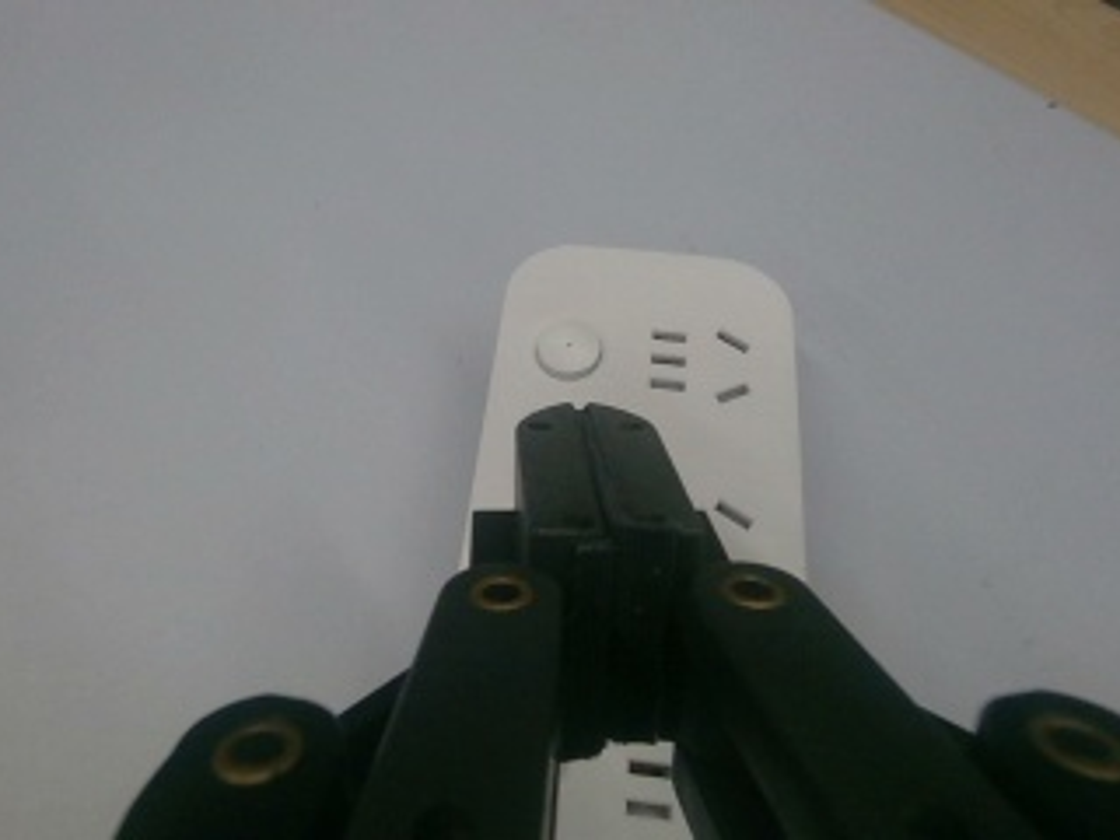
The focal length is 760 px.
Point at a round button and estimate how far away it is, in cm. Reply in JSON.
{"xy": [568, 351], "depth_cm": 17.1}
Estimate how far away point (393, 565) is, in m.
0.18
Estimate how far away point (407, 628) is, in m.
0.17
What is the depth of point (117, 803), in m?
0.16
